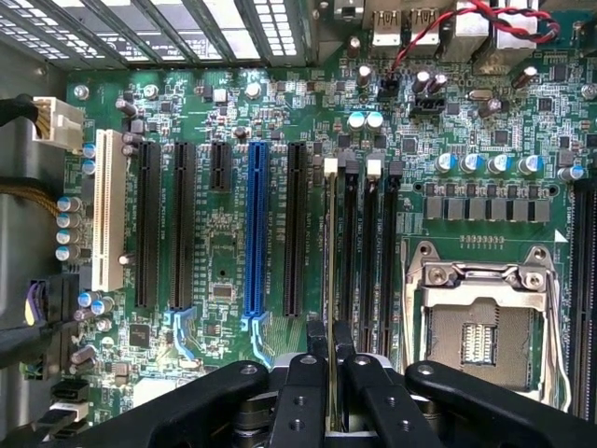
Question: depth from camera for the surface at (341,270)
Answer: The distance from the camera to the surface at (341,270) is 191 mm.

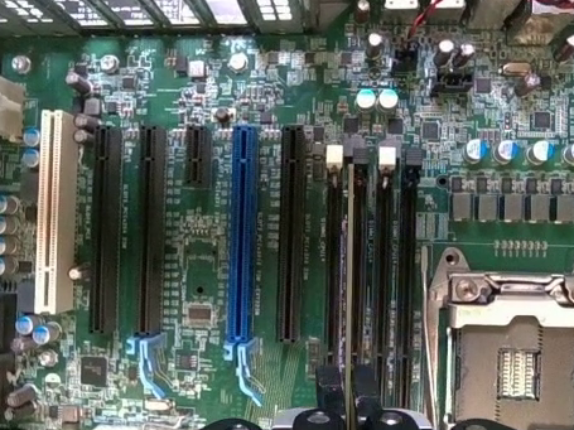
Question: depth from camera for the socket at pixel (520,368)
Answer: The distance from the camera to the socket at pixel (520,368) is 196 mm.

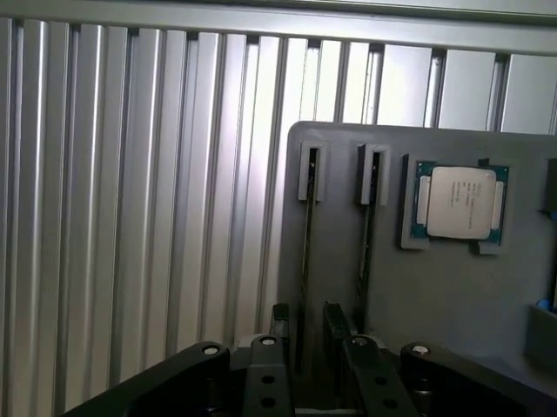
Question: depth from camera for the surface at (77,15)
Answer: The distance from the camera to the surface at (77,15) is 226 mm.

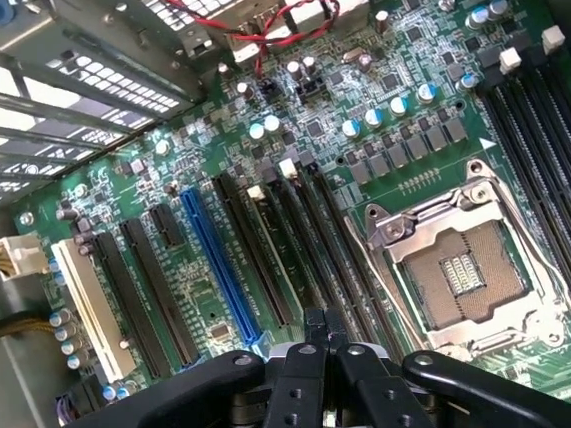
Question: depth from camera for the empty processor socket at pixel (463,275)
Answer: The distance from the camera to the empty processor socket at pixel (463,275) is 200 mm.

